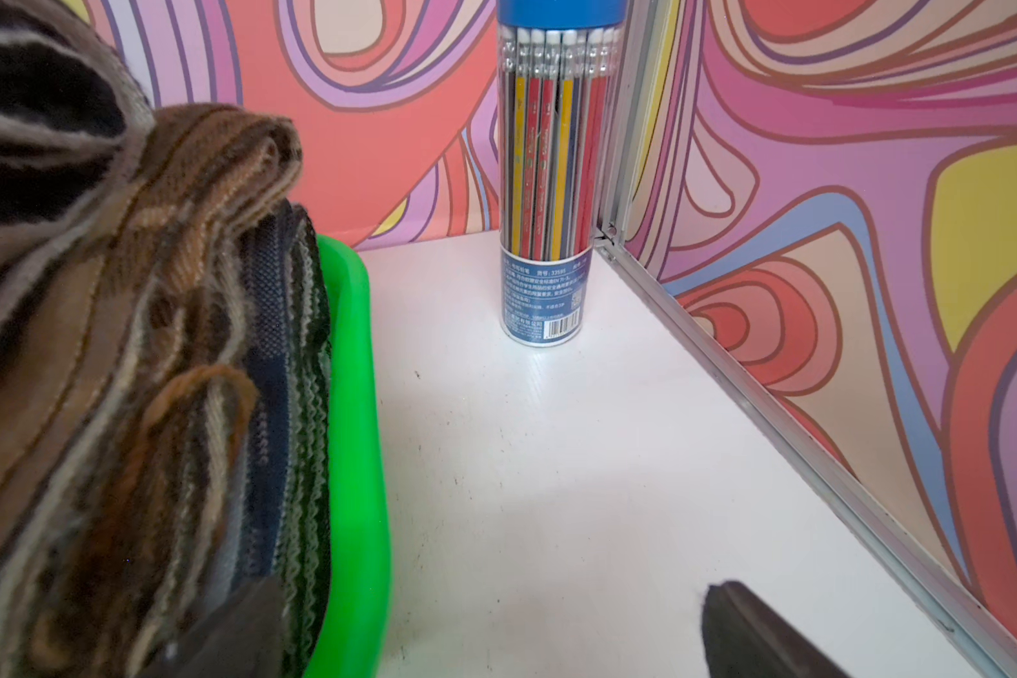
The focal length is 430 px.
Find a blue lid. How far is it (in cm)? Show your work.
Position in the image: (552, 0)
Edges: (497, 1), (627, 1)
Size in the image = 627 − 497 = 130 px
Physical size ≈ 6.4 cm
Distance from the camera = focal length × physical size / size in the image = 430 × 6.4 / 130 = 21.2 cm
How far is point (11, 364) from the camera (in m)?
0.097
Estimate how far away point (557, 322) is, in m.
0.323
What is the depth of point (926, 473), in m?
0.268
